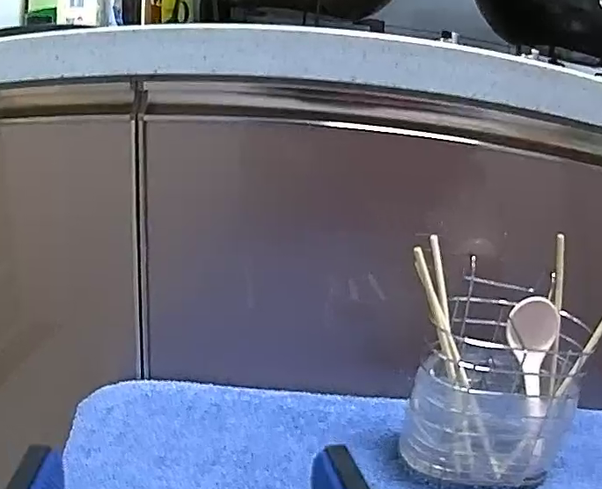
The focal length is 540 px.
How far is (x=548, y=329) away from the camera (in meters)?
0.403

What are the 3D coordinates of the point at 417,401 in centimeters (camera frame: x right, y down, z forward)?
(9.2, 11.6, 39.6)

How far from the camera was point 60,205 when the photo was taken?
0.465 metres

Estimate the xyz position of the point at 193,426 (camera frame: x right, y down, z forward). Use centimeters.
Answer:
(-9.1, 15.7, 44.2)

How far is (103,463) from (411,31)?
879 mm

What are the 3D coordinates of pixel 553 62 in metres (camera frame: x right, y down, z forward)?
(0.387, -0.276, 0.720)

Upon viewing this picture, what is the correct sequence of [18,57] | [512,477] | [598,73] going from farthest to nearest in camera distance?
[598,73], [18,57], [512,477]

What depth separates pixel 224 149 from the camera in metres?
0.451

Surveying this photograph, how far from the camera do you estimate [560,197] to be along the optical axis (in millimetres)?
458

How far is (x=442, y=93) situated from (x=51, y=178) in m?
0.352

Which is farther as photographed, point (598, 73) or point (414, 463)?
point (598, 73)

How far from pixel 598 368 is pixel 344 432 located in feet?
0.967

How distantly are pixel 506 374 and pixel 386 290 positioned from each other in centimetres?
13.6

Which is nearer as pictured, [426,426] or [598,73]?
[426,426]

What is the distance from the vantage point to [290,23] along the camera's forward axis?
2.522 ft

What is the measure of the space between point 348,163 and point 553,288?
0.652 feet

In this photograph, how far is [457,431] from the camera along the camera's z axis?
380mm

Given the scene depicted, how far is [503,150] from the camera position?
0.447 meters

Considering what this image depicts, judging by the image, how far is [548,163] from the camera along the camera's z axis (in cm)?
44.9

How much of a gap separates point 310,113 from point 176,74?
0.115m

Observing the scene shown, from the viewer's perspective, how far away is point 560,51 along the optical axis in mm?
676

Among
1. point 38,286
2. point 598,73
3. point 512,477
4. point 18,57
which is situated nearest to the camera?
point 512,477

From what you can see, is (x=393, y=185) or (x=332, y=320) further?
(x=332, y=320)
